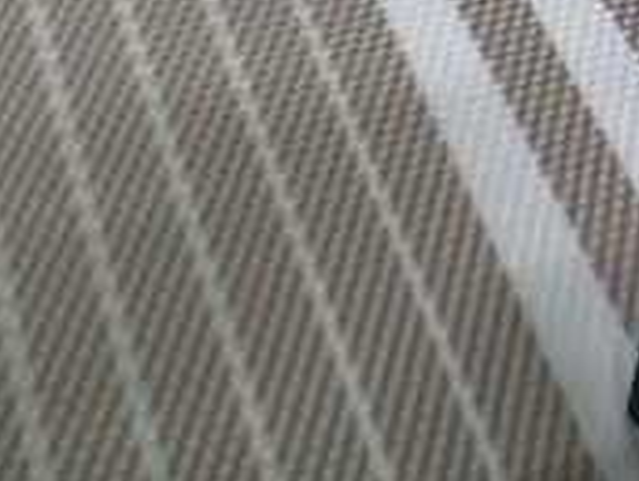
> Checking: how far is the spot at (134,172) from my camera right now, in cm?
10
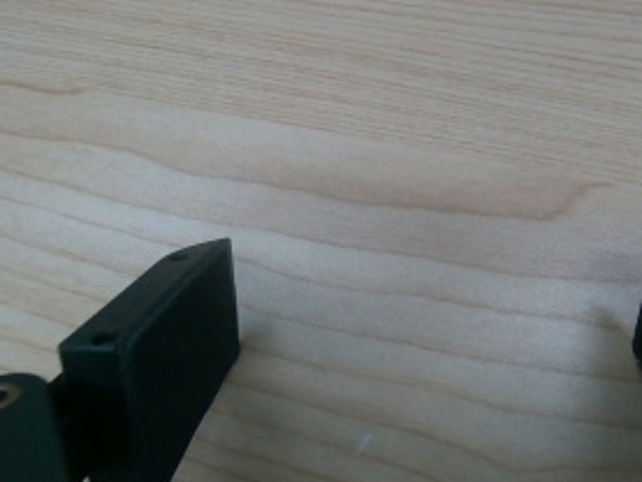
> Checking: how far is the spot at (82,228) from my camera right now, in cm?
12
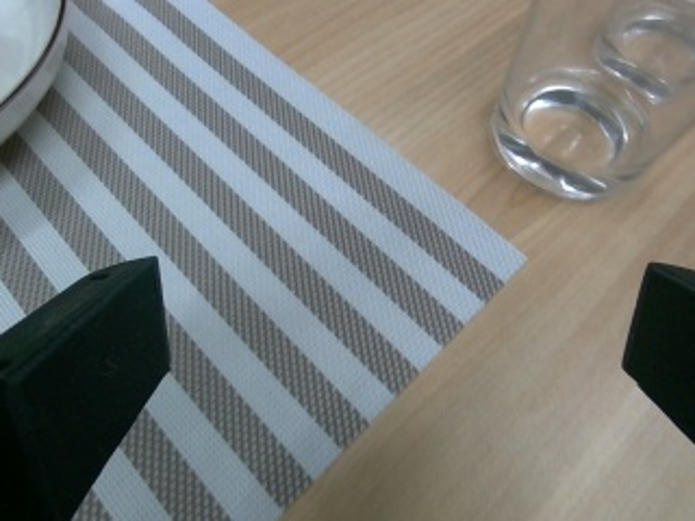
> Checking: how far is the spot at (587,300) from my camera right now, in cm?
16
